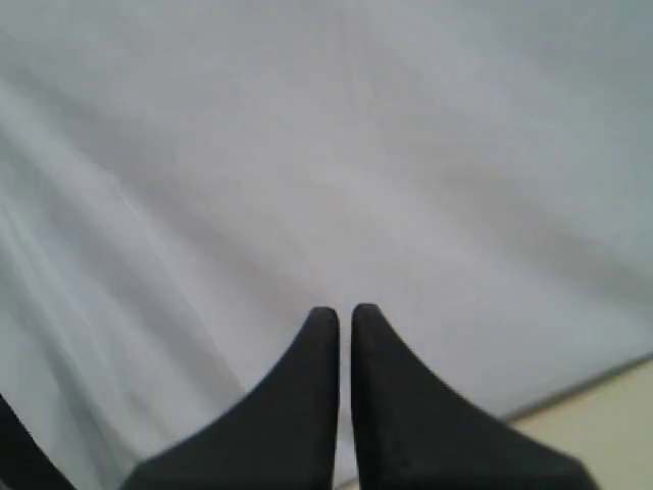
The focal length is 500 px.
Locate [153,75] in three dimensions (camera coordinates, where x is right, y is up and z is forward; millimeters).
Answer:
(-198, 173, 584)

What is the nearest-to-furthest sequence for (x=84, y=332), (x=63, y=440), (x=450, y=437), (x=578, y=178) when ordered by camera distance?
(x=450, y=437), (x=578, y=178), (x=84, y=332), (x=63, y=440)

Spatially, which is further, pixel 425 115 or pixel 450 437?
pixel 425 115

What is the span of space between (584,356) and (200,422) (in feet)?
1.665

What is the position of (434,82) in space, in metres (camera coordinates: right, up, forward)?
(0.118, 0.155, 0.547)

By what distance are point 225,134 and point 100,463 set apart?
0.523 metres

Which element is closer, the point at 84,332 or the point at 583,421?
the point at 583,421

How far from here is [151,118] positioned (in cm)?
59.7

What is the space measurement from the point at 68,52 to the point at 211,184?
0.721ft

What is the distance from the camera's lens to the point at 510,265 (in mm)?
599

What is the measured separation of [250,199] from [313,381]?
1.764 ft

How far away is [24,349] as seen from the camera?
687mm

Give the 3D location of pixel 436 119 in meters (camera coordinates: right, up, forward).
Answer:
(0.122, 0.116, 0.557)

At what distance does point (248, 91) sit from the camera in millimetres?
576

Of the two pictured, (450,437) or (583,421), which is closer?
(450,437)

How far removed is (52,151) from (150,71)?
0.535ft

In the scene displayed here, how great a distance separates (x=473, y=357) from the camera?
0.644 meters

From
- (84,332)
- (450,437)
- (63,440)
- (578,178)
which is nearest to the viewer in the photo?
(450,437)

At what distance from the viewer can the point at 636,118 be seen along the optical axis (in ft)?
1.724

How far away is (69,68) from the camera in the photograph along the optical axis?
0.593 m

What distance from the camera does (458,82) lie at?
0.545m

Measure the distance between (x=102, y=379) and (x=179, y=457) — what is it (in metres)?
0.715

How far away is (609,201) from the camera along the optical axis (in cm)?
55.1
